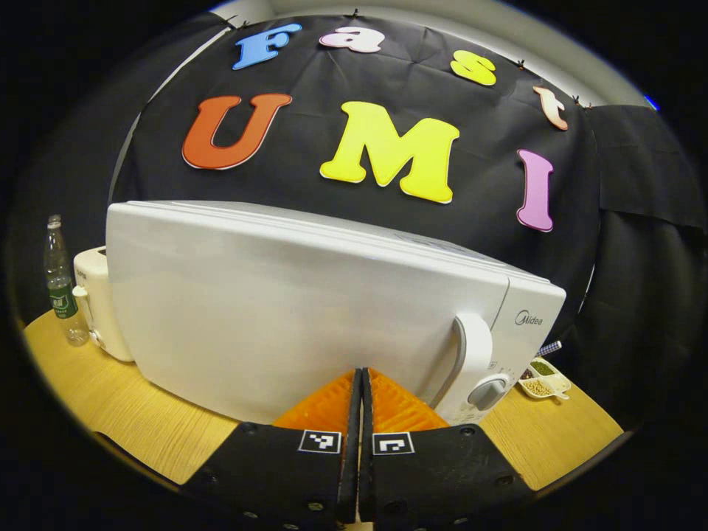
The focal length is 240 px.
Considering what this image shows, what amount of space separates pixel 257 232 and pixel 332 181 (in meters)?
0.459

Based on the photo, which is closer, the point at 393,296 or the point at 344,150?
the point at 393,296

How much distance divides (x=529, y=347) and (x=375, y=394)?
0.430 feet

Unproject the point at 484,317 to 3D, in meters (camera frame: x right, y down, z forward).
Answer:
(0.082, 0.037, 0.129)

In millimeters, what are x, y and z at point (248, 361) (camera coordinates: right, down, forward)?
(-74, 75, 139)

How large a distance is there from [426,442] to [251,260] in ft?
0.414

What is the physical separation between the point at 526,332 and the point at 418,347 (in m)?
0.088

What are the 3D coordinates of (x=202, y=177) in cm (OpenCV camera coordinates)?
(-40.7, -26.5, 49.1)

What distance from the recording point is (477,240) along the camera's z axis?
55.2 centimetres

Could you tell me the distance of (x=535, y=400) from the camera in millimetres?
263

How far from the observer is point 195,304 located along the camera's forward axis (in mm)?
128

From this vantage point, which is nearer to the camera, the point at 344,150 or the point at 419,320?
the point at 419,320

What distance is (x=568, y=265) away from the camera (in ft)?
1.852

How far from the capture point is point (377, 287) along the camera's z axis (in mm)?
124

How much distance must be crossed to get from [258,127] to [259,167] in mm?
138

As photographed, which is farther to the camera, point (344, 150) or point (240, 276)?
point (344, 150)

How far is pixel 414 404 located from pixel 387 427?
0.081 ft

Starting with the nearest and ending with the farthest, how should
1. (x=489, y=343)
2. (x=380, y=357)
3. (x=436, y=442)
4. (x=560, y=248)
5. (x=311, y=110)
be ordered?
(x=436, y=442), (x=489, y=343), (x=380, y=357), (x=311, y=110), (x=560, y=248)

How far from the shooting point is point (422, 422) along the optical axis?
7.9cm

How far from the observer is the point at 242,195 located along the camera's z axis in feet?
1.689

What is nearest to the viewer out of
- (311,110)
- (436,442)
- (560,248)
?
(436,442)

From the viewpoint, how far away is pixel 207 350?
13.8cm

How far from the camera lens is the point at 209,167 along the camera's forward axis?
1.594 ft
